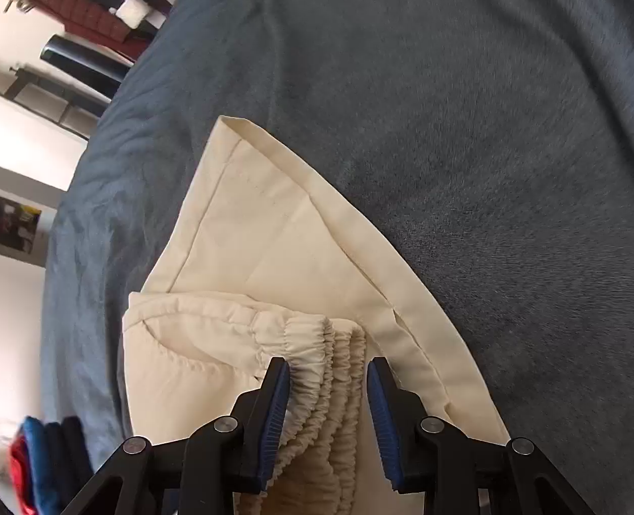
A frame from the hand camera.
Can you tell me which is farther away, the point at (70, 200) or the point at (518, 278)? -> The point at (70, 200)
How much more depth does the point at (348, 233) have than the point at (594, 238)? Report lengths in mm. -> ~58 mm
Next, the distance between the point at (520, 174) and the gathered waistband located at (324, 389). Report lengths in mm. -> ~110 mm
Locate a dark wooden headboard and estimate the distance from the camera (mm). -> I can't spot any dark wooden headboard.
